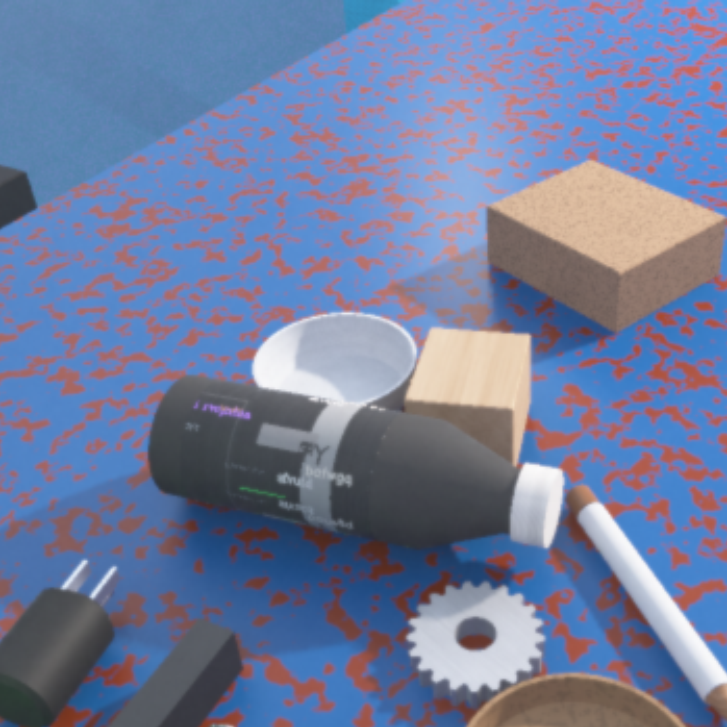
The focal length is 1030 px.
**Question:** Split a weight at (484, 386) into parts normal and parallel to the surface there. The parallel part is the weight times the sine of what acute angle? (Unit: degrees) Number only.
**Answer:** 0

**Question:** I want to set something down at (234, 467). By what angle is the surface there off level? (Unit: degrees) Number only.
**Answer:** 65

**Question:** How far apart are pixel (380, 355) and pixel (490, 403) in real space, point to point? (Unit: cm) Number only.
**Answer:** 10

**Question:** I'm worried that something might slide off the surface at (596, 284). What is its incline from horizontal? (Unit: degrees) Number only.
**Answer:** 90

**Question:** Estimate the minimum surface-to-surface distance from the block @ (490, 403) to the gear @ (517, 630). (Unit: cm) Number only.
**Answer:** 7

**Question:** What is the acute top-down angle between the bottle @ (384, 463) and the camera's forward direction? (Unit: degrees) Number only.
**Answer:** 64

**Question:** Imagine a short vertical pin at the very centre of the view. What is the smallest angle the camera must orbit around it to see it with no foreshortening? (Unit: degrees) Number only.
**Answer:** 36

